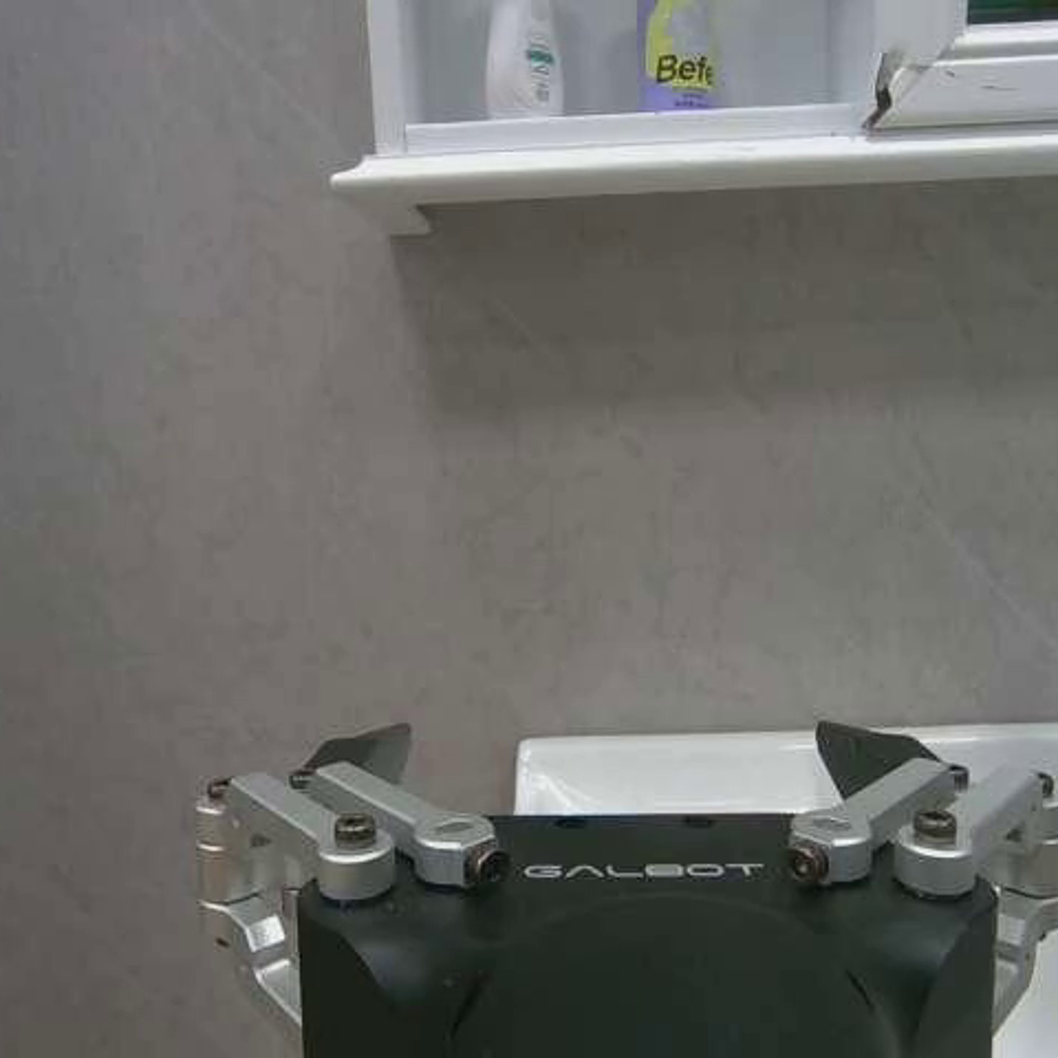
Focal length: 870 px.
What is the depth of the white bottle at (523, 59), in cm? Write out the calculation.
True span ≈ 4.1 cm
Edge pixels: (488, 59), (558, 59)
Apparent span = 558 − 488 = 70 px
Depth = focal length × true span / apparent span = 870 × 4.1 / 70 = 51.0 cm
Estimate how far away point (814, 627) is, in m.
0.63
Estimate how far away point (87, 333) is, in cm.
61.5
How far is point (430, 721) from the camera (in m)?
0.65
